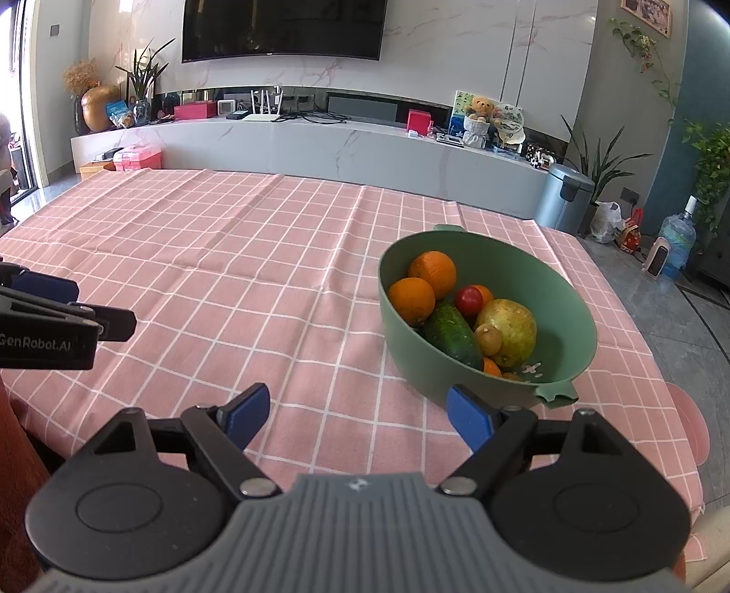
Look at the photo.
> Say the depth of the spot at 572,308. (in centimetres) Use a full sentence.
Measured from the camera, the spot at 572,308 is 27.4 centimetres away.
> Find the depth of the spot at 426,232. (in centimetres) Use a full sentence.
The spot at 426,232 sits 31.8 centimetres from the camera.
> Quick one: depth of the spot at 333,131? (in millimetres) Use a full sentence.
From the lens, the spot at 333,131 is about 1567 millimetres away.
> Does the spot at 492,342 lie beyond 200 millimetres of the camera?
Yes.
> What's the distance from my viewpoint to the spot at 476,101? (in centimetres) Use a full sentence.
The spot at 476,101 lies at roughly 151.4 centimetres from the camera.
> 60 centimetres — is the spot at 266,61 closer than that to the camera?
No.
